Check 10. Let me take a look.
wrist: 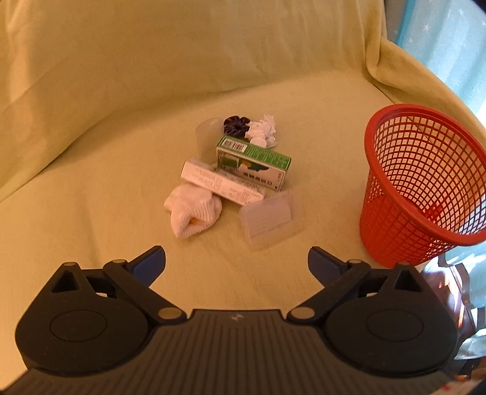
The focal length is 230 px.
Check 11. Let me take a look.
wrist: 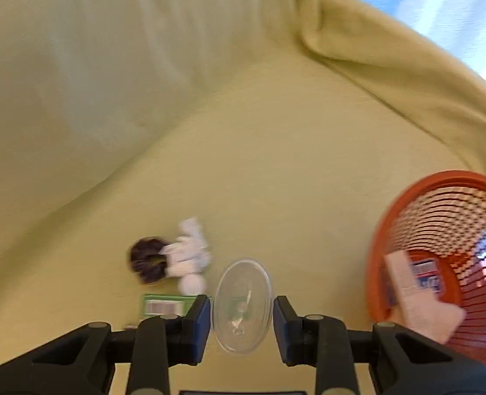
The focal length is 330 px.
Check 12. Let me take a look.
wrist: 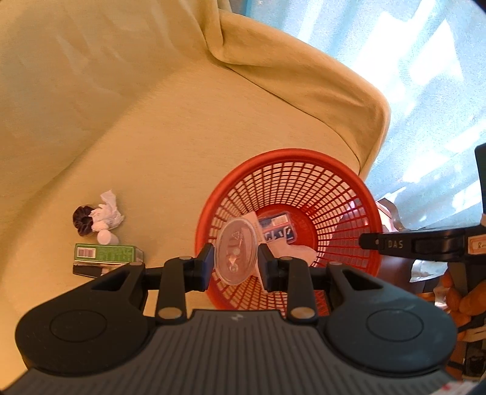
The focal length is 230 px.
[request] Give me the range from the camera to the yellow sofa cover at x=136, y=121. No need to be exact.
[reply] 47 centimetres
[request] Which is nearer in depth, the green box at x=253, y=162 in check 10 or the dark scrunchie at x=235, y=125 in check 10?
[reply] the green box
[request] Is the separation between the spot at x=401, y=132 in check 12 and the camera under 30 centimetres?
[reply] no
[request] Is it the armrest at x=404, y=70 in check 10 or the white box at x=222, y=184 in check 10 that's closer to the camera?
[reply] the white box
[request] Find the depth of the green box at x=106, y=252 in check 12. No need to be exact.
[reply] 30 centimetres
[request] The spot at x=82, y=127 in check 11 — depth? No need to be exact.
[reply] 35 centimetres
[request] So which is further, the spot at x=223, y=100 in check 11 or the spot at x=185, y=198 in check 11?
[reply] the spot at x=223, y=100 in check 11
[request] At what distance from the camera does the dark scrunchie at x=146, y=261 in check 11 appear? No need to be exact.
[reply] 37 centimetres
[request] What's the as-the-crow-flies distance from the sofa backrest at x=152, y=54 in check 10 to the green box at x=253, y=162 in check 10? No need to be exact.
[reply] 27 centimetres
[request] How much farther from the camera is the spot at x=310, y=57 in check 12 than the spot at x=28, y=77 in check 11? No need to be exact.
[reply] 21 centimetres
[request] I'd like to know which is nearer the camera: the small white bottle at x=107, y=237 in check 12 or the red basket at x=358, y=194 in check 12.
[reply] the red basket
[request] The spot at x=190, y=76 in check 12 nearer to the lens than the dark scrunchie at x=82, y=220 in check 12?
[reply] no
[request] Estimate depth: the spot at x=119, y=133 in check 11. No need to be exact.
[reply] 41 centimetres
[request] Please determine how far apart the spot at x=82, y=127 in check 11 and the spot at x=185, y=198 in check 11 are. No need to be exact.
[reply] 17 centimetres
